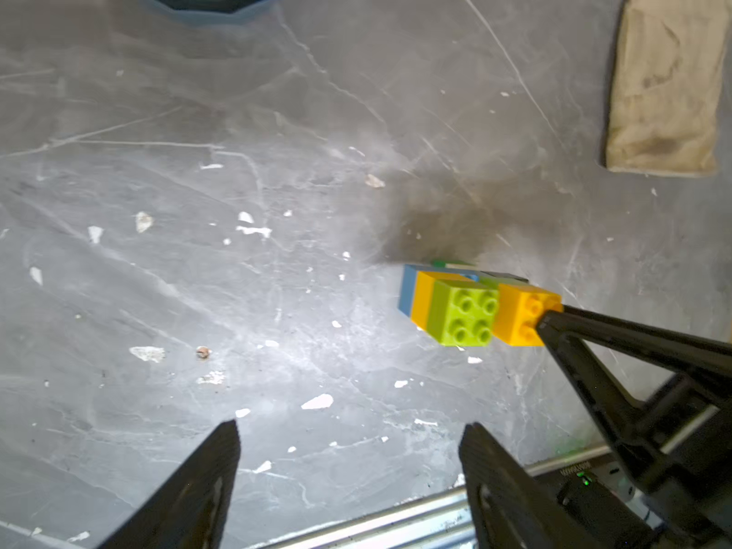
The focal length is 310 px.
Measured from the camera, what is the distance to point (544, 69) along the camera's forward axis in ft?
0.890

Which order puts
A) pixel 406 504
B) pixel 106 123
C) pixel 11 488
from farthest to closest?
pixel 406 504 → pixel 11 488 → pixel 106 123

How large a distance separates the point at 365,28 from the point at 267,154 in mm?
110

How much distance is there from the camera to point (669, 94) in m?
0.303

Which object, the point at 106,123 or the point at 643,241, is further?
the point at 643,241

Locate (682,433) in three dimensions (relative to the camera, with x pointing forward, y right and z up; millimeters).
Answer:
(139, 132, -62)

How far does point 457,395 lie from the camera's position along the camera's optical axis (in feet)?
1.032

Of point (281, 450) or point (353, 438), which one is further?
point (353, 438)

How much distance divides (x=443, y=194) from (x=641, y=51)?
0.700 feet

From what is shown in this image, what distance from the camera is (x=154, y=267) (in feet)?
0.670

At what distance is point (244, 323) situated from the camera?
232mm

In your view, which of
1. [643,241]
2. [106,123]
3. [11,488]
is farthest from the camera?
[643,241]

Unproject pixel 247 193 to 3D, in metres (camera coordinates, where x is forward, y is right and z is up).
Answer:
(0.214, -0.086, 0.055)

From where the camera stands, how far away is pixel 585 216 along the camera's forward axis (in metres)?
0.319

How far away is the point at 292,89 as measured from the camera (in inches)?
8.26

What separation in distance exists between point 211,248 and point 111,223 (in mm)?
63

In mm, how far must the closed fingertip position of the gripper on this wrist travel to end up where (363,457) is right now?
229

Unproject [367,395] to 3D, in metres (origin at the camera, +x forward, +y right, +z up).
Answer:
(0.281, 0.000, -0.103)

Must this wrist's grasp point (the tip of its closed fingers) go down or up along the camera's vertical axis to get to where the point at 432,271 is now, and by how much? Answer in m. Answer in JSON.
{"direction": "up", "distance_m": 0.051}

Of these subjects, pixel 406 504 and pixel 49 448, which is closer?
pixel 49 448

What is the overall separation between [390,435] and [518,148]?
27.2cm

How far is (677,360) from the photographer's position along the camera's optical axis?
0.155 m

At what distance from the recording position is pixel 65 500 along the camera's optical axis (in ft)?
0.709

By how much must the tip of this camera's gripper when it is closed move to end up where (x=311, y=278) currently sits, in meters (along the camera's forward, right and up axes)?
(0.146, -0.037, 0.046)

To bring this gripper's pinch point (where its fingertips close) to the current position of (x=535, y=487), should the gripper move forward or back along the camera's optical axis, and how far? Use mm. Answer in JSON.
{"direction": "back", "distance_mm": 23}

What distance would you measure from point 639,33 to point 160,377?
479 millimetres

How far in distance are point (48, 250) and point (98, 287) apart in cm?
3.5
